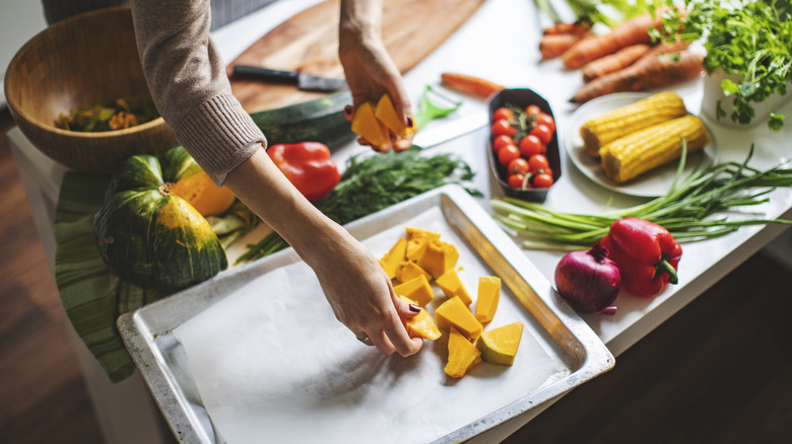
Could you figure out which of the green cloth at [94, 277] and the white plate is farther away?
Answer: The white plate.
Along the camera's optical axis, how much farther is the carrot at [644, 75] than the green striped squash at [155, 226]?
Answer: 348 millimeters.
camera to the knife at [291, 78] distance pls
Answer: 1327 millimeters.
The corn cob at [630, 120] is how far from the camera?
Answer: 1218 millimeters.
